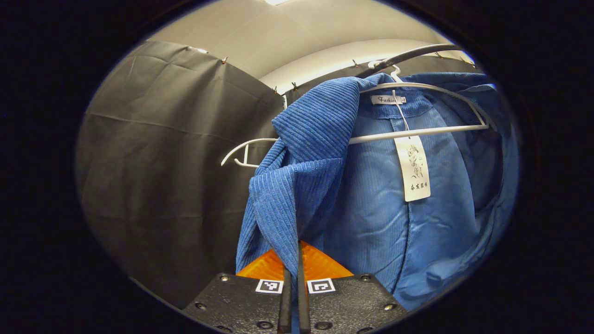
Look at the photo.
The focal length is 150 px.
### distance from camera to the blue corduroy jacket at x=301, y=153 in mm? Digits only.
129

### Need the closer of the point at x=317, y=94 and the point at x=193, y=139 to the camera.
point at x=317, y=94

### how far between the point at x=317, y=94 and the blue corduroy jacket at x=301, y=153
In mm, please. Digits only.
70

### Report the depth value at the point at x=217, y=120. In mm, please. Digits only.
592

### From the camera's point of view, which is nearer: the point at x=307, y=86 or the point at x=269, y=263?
point at x=269, y=263

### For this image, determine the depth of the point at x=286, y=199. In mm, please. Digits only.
109

